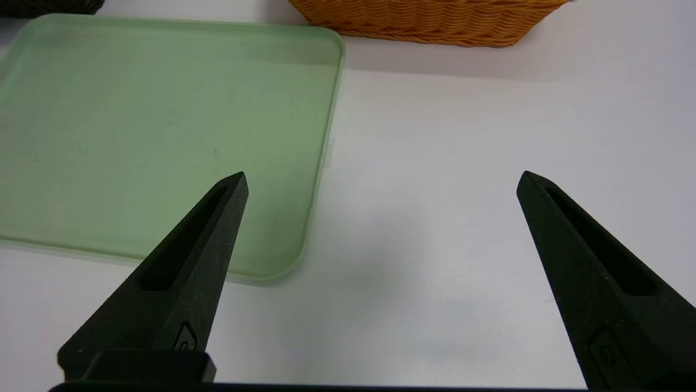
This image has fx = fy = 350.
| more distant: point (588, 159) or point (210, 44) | Point (210, 44) |
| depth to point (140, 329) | 6.6 centimetres |
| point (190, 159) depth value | 33.6 centimetres |
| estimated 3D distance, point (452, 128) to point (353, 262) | 15.7 centimetres |
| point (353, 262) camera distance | 29.0 centimetres |
